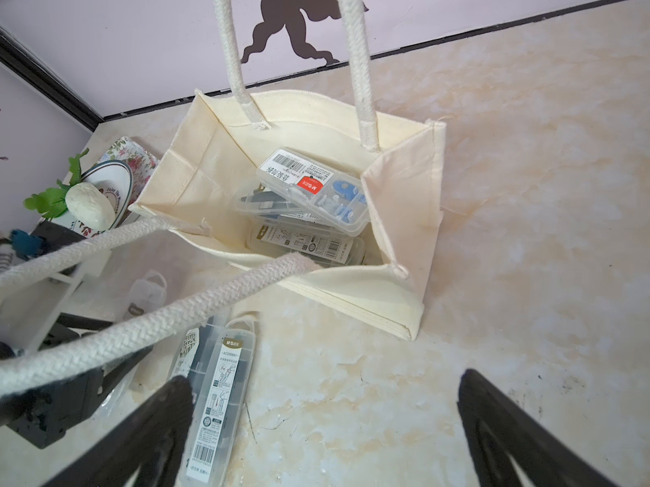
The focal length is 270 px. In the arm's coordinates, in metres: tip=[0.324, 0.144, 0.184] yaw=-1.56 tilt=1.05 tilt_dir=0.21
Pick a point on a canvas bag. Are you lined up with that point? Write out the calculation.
Canvas bag: at (236, 129)
Going straight down, the gripper lands at: (392, 404)
Error right in the image: about -0.111 m
Error up in the image: about 0.220 m
Image right, in the arm's axes = (cos(yaw), sin(yaw)) = (cos(-1.56), sin(-1.56)) = (0.011, -1.000)
Image up, in the arm's axes = (-sin(yaw), cos(yaw)) = (1.000, 0.011)
Move = error right * image right + error up * image up = -0.111 * (0.011, -1.000) + 0.220 * (1.000, 0.011) = (0.219, 0.113) m
Target = tip + move = (0.324, 0.144) + (0.219, 0.113) = (0.543, 0.257) m
Distance to move = sqrt(0.219^2 + 0.113^2) = 0.246 m
Lined up (within 0.02 m)? 0.246 >= 0.02, so no
